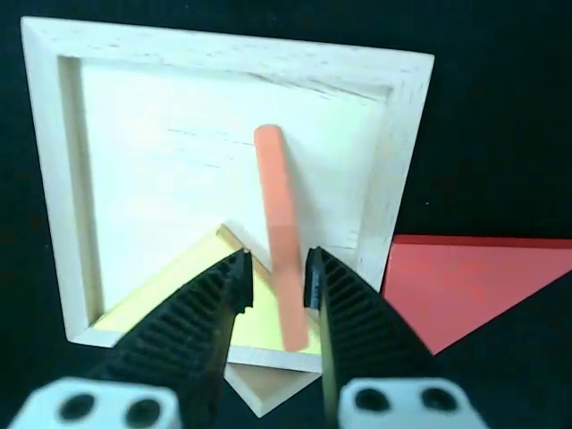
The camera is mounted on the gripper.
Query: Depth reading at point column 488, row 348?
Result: 165 millimetres
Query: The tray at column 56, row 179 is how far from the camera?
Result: 145 millimetres
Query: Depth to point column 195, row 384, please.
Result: 80 millimetres
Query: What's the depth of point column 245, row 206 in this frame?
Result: 148 millimetres
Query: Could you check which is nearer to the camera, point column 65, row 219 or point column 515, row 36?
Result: point column 515, row 36
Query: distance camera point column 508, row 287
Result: 145 millimetres
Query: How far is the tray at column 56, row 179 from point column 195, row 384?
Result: 100 millimetres
